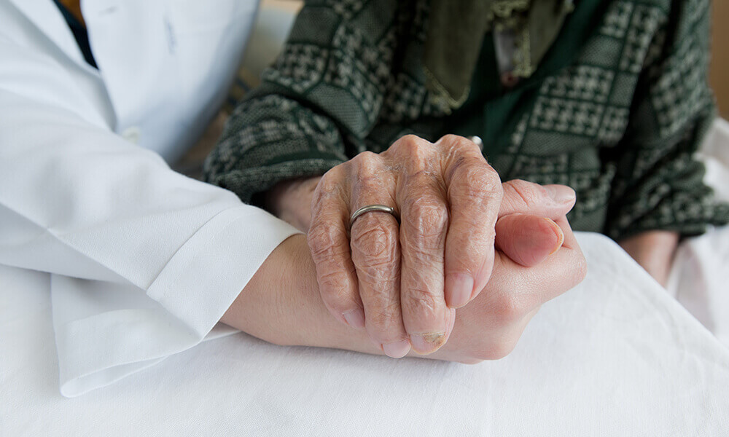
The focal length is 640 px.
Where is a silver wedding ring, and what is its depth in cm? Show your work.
Location: (371, 210)
Edge pixels: (349, 218), (394, 208)
Size in the image = sqrt((394 - 349)^2 + (218 - 208)^2) = 46 px
Physical size ≈ 2.0 cm
Depth = focal length * physical size / size in the image = 640 * 2.0 / 46 = 27.8 cm
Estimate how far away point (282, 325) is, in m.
0.316
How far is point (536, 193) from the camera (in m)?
0.314
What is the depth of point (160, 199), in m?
0.324
